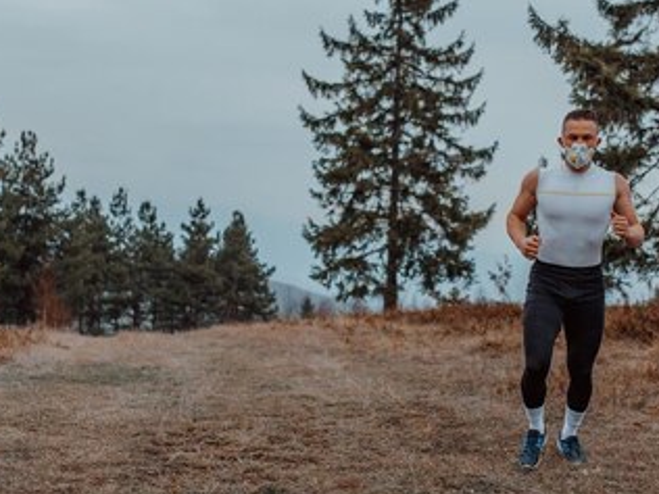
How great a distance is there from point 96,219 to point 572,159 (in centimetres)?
5310

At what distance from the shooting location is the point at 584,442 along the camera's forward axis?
20.2ft

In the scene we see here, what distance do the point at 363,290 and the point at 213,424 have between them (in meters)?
18.5

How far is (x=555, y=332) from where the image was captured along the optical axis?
18.2 ft

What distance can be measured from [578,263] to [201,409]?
386 cm

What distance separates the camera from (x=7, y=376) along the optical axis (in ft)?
33.5

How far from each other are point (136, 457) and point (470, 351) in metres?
6.71

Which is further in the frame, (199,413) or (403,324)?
(403,324)

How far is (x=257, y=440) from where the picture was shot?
627cm

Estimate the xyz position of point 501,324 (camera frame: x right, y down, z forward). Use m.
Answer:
(3.00, 1.35, 13.85)

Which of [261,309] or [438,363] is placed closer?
[438,363]

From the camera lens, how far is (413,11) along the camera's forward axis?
25862 millimetres

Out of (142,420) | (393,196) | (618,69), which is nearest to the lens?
(142,420)

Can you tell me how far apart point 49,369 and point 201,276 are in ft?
153

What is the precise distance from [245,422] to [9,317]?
41463mm

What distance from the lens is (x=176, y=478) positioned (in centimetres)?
522

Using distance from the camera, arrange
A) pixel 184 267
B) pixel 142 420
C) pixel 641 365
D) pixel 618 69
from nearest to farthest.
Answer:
pixel 142 420 < pixel 641 365 < pixel 618 69 < pixel 184 267

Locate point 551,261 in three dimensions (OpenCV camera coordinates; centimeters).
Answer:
(156, 11, 558)

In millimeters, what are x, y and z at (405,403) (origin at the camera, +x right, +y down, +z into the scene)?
(752, 1544, 7798)

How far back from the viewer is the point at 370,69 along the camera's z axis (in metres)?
25.3

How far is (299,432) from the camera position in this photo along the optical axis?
660 centimetres

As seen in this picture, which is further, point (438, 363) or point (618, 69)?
point (618, 69)

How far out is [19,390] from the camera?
347 inches
